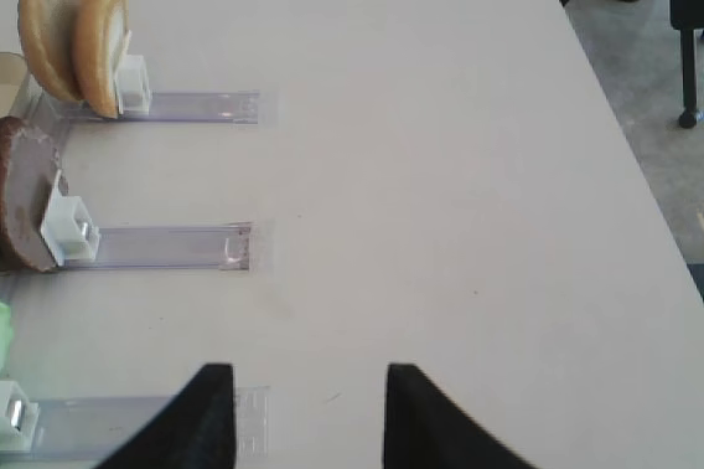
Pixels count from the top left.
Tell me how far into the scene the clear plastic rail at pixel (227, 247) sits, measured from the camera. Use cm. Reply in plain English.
Roughly 40.9 cm.
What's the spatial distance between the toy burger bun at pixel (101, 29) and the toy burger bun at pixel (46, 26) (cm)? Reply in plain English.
roughly 3.5 cm
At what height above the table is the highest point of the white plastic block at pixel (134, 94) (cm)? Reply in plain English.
It reaches 4.7 cm.
